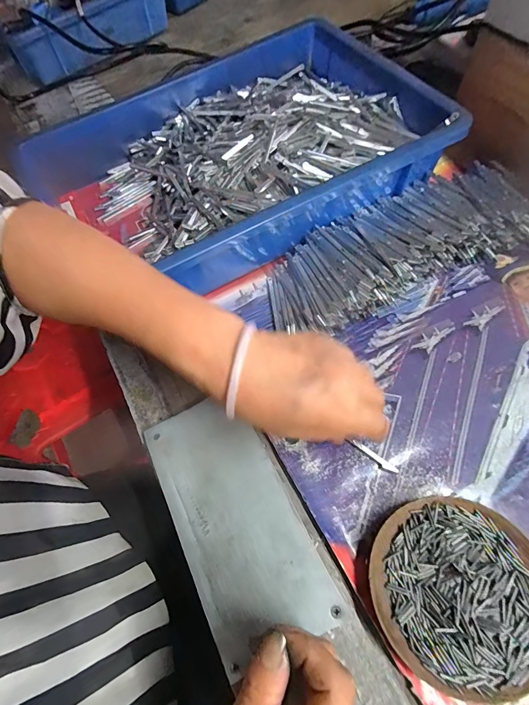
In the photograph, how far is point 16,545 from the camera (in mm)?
227

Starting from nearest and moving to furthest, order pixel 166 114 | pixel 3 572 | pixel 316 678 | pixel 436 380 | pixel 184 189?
1. pixel 316 678
2. pixel 3 572
3. pixel 436 380
4. pixel 184 189
5. pixel 166 114

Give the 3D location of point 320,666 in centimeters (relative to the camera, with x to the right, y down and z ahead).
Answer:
(2.9, 16.5, 17.1)

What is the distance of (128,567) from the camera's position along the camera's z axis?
30.3 centimetres

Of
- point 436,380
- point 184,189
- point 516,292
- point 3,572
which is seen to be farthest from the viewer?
point 184,189

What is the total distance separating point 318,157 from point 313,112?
0.068m

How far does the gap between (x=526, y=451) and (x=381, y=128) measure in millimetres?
360

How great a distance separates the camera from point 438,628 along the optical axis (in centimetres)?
22.7

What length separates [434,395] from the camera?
1.045 feet

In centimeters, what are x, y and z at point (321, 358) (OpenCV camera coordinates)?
(3.5, 0.5, 22.0)

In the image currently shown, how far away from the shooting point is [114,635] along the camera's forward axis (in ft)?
0.839

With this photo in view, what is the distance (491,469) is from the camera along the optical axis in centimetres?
28.6

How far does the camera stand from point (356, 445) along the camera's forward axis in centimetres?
29.8

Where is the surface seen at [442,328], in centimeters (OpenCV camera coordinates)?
(17.0, -2.1, 35.1)

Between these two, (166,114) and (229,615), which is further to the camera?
(166,114)

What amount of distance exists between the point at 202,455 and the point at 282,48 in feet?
1.691

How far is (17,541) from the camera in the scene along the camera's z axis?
0.749 feet

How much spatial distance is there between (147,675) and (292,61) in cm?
70.3

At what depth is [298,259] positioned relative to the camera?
1.227 feet

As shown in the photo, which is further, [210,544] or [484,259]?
[484,259]

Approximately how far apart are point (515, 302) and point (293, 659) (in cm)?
36.1

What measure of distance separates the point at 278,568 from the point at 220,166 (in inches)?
16.14
